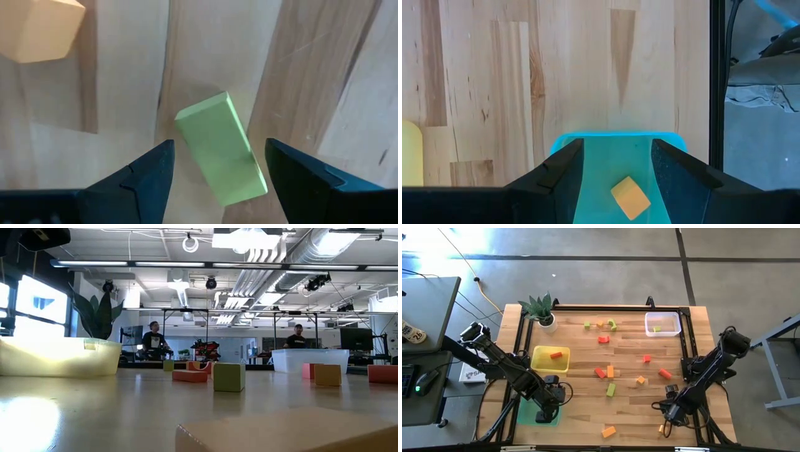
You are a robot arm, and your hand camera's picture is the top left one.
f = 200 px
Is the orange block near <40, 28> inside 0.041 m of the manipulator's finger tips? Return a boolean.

False

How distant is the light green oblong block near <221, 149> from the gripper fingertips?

The gap is 0.5 cm.

